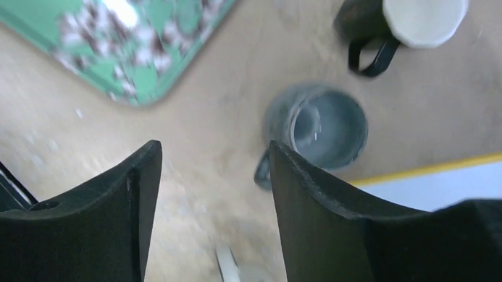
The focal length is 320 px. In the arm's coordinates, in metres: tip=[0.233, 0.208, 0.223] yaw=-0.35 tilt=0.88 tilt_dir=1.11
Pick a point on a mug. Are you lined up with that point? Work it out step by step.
Mug: at (406, 10)
Spot straight below the gripper: (192, 122)
Error right in the picture ~ 0.182 m
Error up in the picture ~ 0.104 m
Picture right, in the arm's axes = (cos(yaw), sin(yaw)) = (cos(-0.35), sin(-0.35)) = (0.939, -0.343)
Picture up, in the arm's axes = (-sin(yaw), cos(yaw)) = (0.343, 0.939)
Move = error right * picture right + error up * picture up = 0.182 * (0.939, -0.343) + 0.104 * (0.343, 0.939) = (0.207, 0.035) m
New position = tip + move = (0.233, 0.208) + (0.207, 0.035) = (0.440, 0.243) m
Distance to move = sqrt(0.207**2 + 0.035**2) = 0.210 m
Lined up (within 0.02 m)? 0.210 >= 0.02, so no
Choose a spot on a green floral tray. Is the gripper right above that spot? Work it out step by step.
Green floral tray: at (117, 0)
Spot straight below the gripper: (192, 122)
Error right in the picture ~ -0.081 m
Error up in the picture ~ 0.134 m
Picture right, in the arm's axes = (cos(yaw), sin(yaw)) = (cos(-0.35), sin(-0.35)) = (0.939, -0.343)
Picture up, in the arm's axes = (-sin(yaw), cos(yaw)) = (0.343, 0.939)
Move = error right * picture right + error up * picture up = -0.081 * (0.939, -0.343) + 0.134 * (0.343, 0.939) = (-0.030, 0.154) m
New position = tip + move = (0.233, 0.208) + (-0.030, 0.154) = (0.203, 0.362) m
Distance to move = sqrt((-0.030)**2 + 0.154**2) = 0.157 m
Lined up (within 0.02 m)? 0.157 >= 0.02, so no
